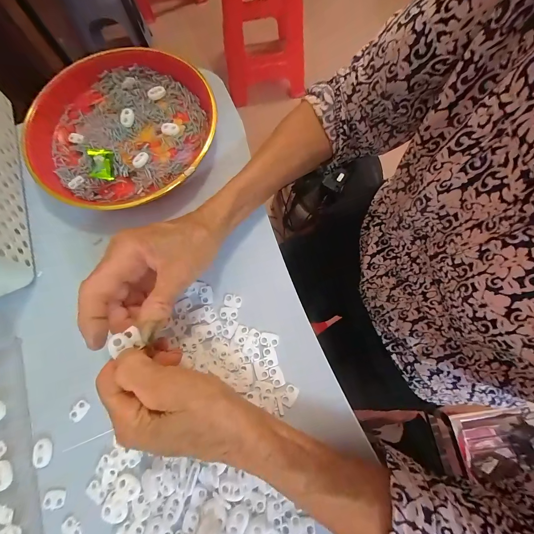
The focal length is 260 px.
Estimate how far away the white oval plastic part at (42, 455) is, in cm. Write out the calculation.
Edge pixels: (42, 437), (41, 468)
Real size ≈ 2.8 cm
Apparent size = √((42 - 41)² + (468 - 437)²) = 31 px
Distance from the camera = focal length × real size / apparent size = 260 × 2.8 / 31 = 23.5 cm
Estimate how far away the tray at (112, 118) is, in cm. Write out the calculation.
Edge pixels: (22, 129), (216, 128)
Real size ≈ 23.5 cm
Apparent size = √((216 - 22)² + (129 - 128)²) = 194 px
Distance from the camera = focal length × real size / apparent size = 260 × 23.5 / 194 = 31.5 cm
